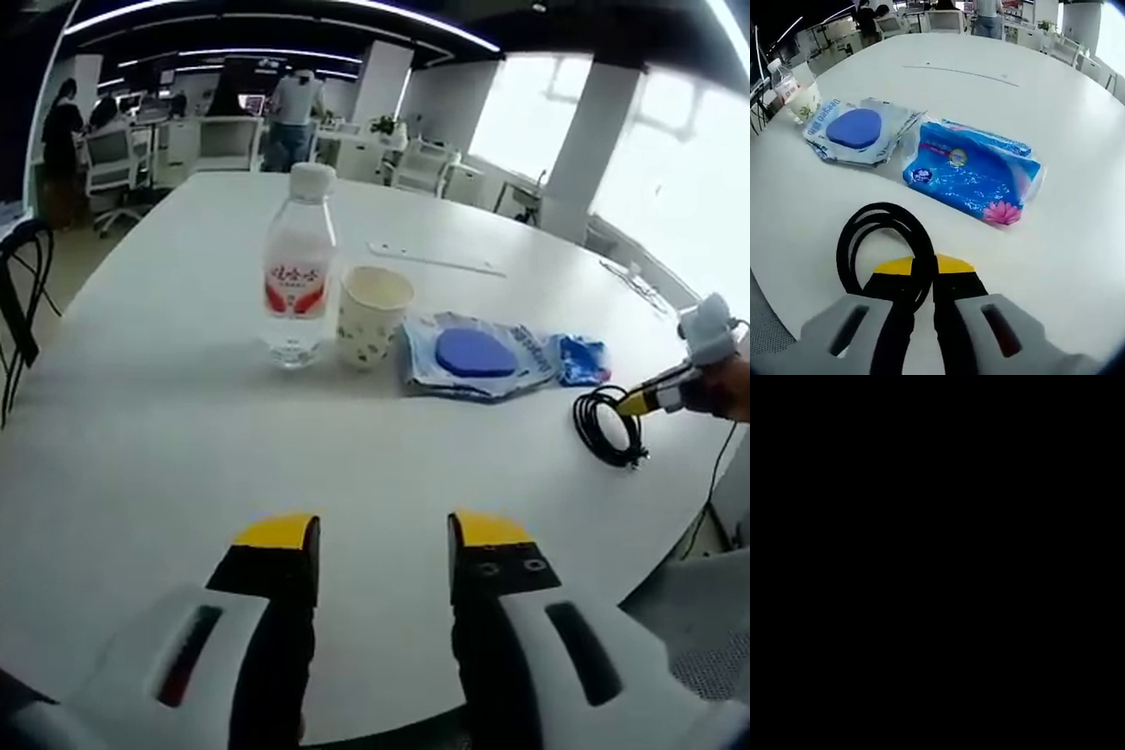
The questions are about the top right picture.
[request] Of the surface at (1040, 136) and the blue tissue pack at pixel (976, 172), which has the smaller depth?
[reply] The blue tissue pack at pixel (976, 172).
[request] At what distance from the camera does the surface at (901, 175) appear?
[reply] About 180 mm.
[request] Give an estimate of the distance between the blue tissue pack at pixel (976, 172) and the surface at (1026, 132).
[reply] About 129 mm.
